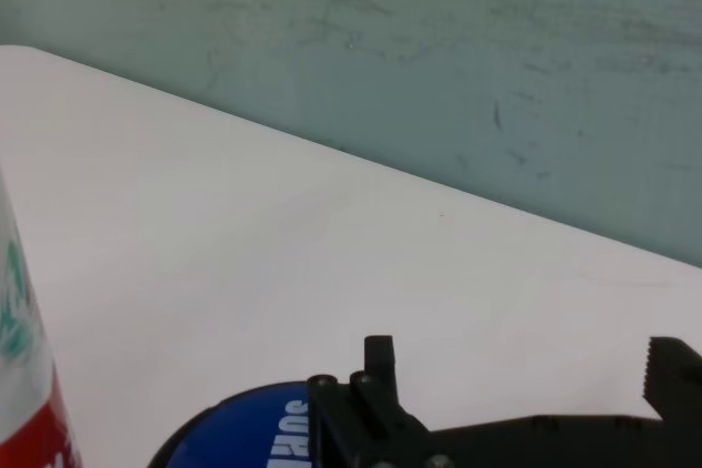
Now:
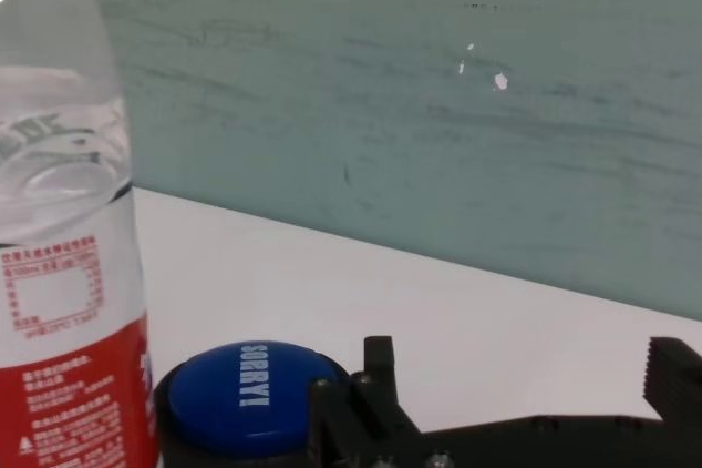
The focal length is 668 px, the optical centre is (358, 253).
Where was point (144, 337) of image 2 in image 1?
[33, 460]
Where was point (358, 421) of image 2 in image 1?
on the gripper
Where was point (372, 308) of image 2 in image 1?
[512, 315]
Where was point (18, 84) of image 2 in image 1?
out of view
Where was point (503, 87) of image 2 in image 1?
out of view
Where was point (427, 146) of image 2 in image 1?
[618, 82]
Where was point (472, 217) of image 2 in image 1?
[675, 189]
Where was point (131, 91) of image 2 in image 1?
[246, 4]
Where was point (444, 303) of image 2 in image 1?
[621, 315]
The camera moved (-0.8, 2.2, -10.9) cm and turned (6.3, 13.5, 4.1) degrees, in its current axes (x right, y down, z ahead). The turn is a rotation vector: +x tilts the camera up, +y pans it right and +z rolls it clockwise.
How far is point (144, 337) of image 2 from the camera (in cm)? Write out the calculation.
In image 1: (33, 460)
Lens distortion: small
Corrected for the turn = (33, 460) rotated by (-6.3, -13.5, -4.1) degrees = (-192, 621)
Shift in x = -192 - 144 = -336 px
Pixels from centre = -192 - 358 = -550 px
Depth = (focal length * move right - pixels from centre * move ahead) / shift = (668 * (-0.8) - (-550) * (-10.9)) / (-336) = (-534.4 - 5995) / (-336) = -6529.4 / (-336) = 19.4 cm
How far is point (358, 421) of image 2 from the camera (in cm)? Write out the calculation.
In image 1: it moves with the camera, so can't triangulate
Depth by eye ~ 13.0 cm
